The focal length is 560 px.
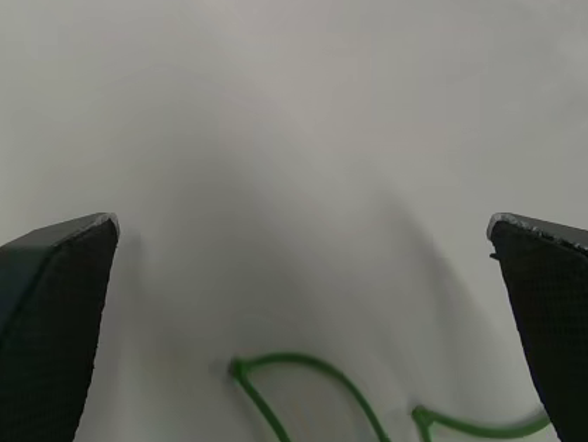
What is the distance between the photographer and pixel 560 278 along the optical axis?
82 mm

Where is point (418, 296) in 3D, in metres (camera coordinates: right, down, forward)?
(0.029, 0.018, 0.134)

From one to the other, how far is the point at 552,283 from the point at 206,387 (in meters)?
0.065

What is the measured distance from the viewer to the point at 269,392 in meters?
0.113

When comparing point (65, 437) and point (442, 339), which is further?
point (442, 339)

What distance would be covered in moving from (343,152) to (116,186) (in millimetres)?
60

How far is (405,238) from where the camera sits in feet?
0.462

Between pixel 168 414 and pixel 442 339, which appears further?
pixel 442 339

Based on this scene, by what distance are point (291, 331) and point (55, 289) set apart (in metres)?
0.057

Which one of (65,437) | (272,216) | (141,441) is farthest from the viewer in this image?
(272,216)

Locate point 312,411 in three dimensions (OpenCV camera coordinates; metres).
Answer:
(0.004, 0.038, 0.112)

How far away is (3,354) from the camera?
0.059 m

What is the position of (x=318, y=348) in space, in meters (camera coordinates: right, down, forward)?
(0.005, 0.027, 0.119)

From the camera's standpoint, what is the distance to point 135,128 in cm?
12.4

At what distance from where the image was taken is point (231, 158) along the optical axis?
5.18 inches

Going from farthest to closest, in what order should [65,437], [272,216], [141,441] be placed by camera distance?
[272,216]
[141,441]
[65,437]

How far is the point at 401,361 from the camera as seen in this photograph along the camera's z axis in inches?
4.91

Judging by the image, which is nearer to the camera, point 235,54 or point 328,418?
point 328,418

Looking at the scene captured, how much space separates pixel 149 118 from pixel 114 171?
17 millimetres

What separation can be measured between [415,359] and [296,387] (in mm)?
30

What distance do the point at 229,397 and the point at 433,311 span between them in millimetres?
53

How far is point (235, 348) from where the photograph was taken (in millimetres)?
114

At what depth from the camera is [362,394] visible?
11.9 cm
